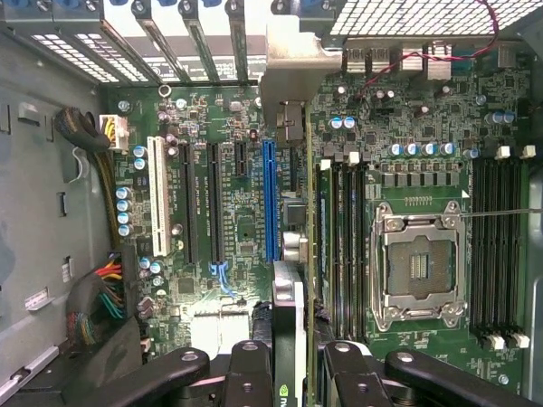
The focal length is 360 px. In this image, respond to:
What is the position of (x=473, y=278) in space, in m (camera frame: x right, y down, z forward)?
(0.161, 0.060, 0.280)

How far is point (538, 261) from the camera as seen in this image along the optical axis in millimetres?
274

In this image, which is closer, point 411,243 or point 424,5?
point 424,5

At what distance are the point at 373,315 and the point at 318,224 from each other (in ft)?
0.280

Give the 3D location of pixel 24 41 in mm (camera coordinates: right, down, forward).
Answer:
(-118, -78, 171)

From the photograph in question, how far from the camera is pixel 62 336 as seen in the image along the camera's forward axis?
0.198m

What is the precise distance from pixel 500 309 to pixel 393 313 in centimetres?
8.9

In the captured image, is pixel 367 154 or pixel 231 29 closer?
pixel 231 29

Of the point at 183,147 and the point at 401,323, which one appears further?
the point at 401,323

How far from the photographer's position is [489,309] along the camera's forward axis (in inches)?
11.07

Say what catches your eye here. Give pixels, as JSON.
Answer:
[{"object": "gpu", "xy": [289, 333]}]

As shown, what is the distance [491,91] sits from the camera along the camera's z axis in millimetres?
275

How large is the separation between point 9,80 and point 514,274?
356 mm

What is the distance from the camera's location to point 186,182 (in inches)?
10.45

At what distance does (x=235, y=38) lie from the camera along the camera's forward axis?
18.4 centimetres

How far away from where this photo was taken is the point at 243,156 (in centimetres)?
26.2

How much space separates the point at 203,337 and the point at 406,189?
0.194 metres

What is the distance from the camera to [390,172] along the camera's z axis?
274 mm
